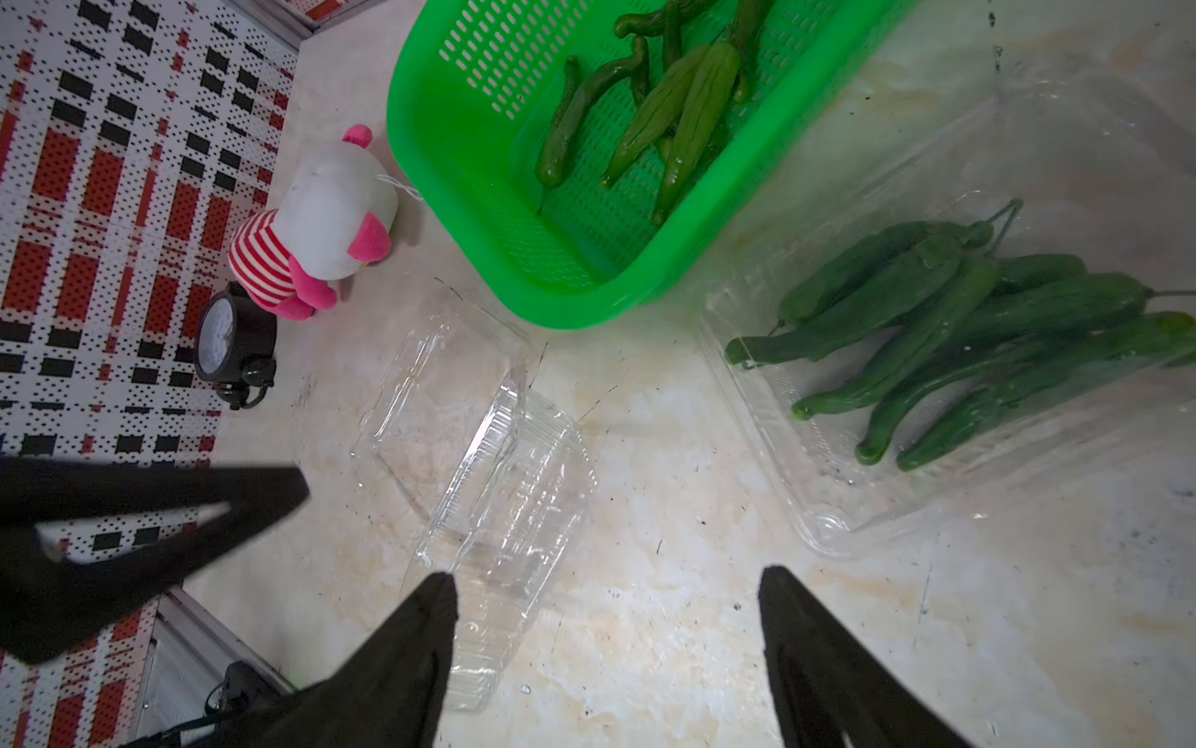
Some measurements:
Would tapping the pink-and-white plush from the right move it closer to the middle of the image?
Options: no | yes
no
In a list sorted by increasing x-coordinate, would an object exactly at the image centre come before or after the pink-and-white plush?
Options: after | before
after
